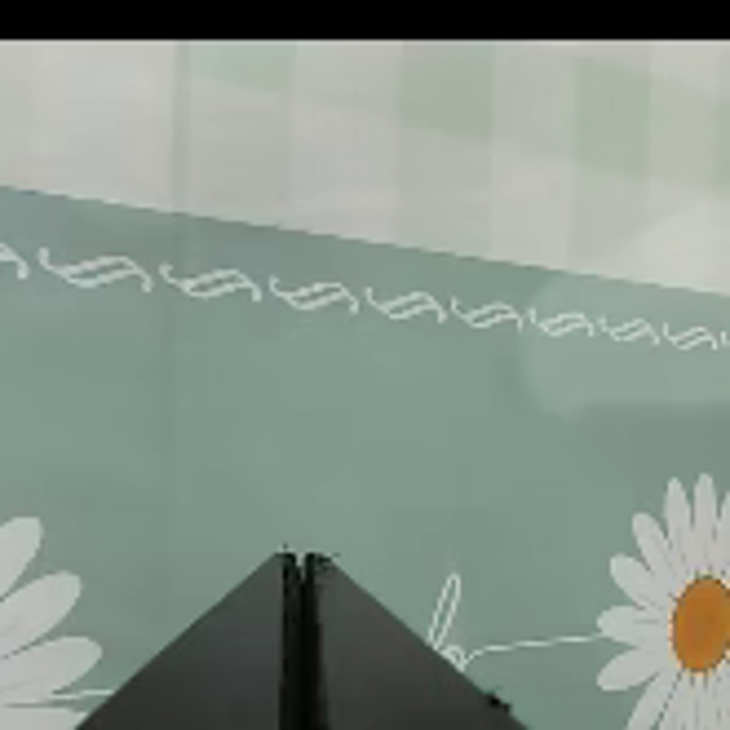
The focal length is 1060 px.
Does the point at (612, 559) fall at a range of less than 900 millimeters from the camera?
yep
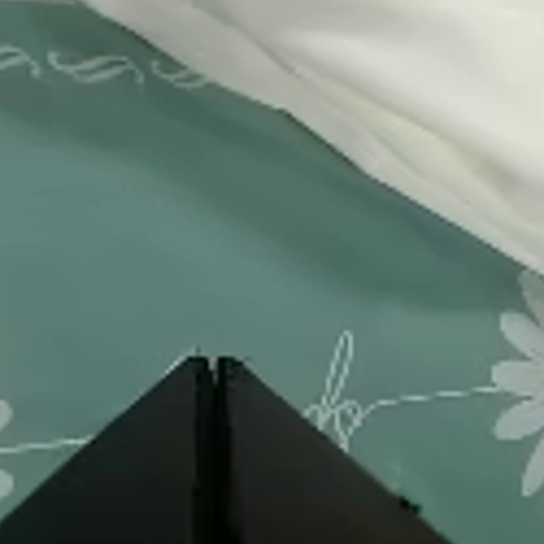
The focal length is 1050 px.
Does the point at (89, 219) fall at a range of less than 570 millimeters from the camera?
yep
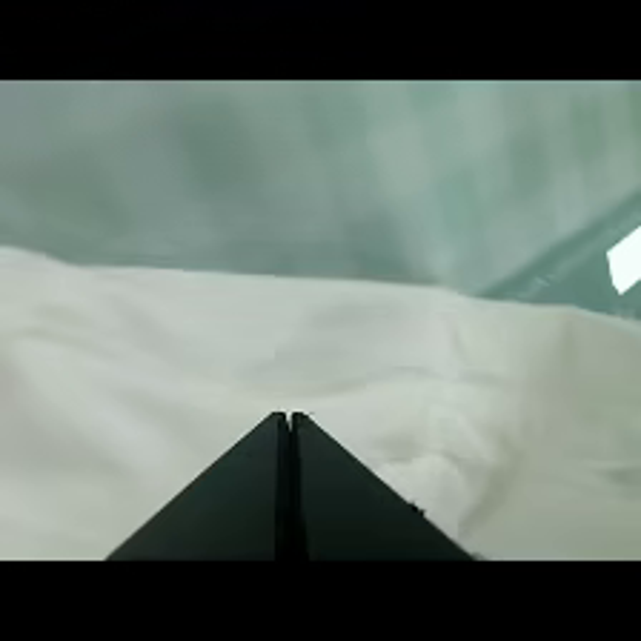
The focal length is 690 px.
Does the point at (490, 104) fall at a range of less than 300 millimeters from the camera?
nope
